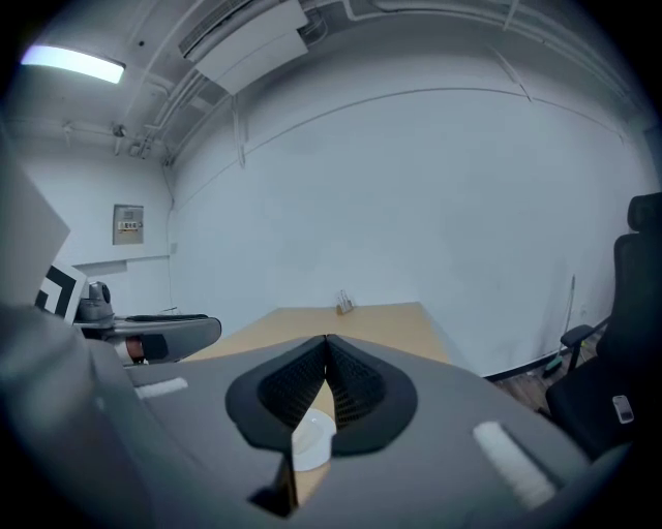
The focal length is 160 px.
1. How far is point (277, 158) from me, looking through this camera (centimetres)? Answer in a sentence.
I'd estimate 105.0 cm.
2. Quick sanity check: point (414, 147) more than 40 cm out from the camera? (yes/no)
Yes.
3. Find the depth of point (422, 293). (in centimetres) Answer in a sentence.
The camera is 81.5 cm from point (422, 293).
